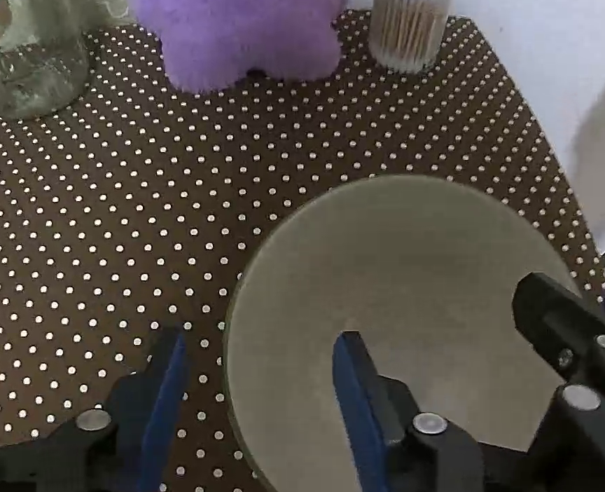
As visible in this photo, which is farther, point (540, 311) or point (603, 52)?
point (603, 52)

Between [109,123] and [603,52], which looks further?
[603,52]

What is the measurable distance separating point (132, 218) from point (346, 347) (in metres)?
0.160

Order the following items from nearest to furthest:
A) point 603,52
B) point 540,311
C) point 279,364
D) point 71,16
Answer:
point 540,311 → point 279,364 → point 71,16 → point 603,52

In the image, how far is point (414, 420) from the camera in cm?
7.8

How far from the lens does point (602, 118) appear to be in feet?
1.652

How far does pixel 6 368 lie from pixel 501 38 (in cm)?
51.0

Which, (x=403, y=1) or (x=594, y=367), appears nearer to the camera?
(x=594, y=367)

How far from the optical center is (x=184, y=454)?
0.165 metres

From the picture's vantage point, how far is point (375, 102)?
0.276m

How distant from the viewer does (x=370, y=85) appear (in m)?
0.288

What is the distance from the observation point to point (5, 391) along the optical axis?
16.8 centimetres

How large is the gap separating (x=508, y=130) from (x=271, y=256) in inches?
8.80

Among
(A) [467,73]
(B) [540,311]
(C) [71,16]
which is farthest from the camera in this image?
(A) [467,73]

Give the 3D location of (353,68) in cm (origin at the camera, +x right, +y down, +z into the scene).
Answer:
(3.9, -12.8, 29.4)

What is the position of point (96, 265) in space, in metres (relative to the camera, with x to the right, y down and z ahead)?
(-0.107, 0.011, 0.207)

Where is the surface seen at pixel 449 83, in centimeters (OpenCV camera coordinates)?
(11.3, -12.0, 29.4)

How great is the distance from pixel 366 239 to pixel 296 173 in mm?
97

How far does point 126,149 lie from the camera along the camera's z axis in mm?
247

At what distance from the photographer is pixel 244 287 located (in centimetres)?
13.0

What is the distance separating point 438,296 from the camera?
169 mm

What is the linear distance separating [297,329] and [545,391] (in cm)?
9.4

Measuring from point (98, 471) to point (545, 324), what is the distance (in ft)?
0.347
